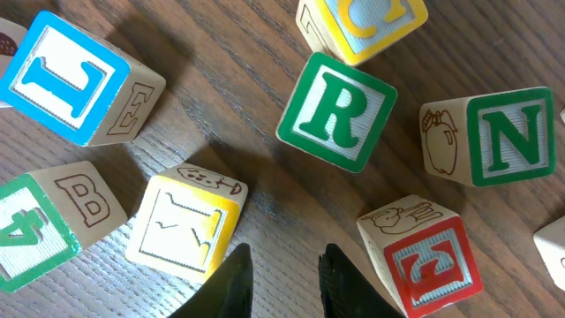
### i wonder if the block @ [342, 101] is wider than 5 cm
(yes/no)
No.

